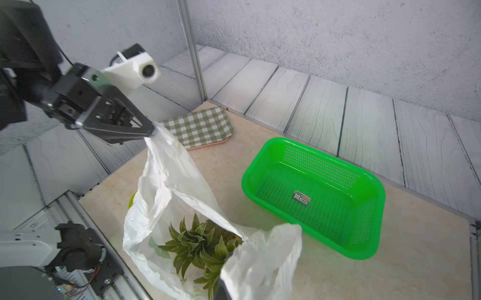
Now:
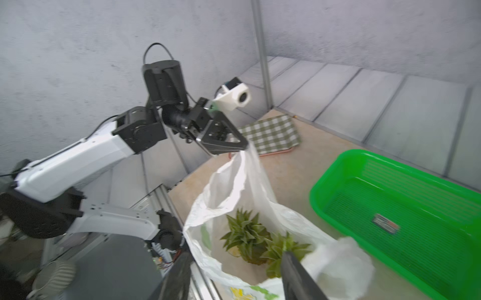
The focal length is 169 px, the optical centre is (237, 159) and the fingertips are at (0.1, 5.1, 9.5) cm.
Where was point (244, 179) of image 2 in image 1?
[164, 172]
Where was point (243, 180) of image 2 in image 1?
[163, 173]
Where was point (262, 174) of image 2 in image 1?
[188, 164]
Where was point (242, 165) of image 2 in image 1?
[154, 156]
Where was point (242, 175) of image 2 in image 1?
[160, 167]
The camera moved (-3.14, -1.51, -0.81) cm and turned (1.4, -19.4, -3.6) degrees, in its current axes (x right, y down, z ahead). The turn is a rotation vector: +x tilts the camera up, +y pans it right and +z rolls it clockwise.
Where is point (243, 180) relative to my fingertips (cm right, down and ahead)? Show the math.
Match in image 1: (163, 173)
Lens distortion: small
With the camera's turn undone = (163, 173) rotated by (-1.4, 19.4, 3.6) degrees = (224, 173)
Shift in x = 224 - 243 = -19 px
Pixels from centre = 224 - 237 = -13 px
Depth = (focal length * move right - pixels from centre * move ahead) / shift = (169 * (-3.14) - (-13) * (-0.81)) / (-19) = (-530.66 - 10.53) / (-19) = -541.19 / (-19) = 28.5 cm
Right of the camera = (x - centre x) * depth / focal length = (243 - 237) * 28.5 / 169 = 1.0 cm
Down from the camera = (y - centre y) * depth / focal length = (180 - 159) * 28.5 / 169 = 3.5 cm
From the fingertips = (right, down, depth) - fingertips = (1.0, 3.5, 28.5) - (0.1, 5.1, 9.5) = (0.9, -1.6, 19.0) cm
Between the fingers? no
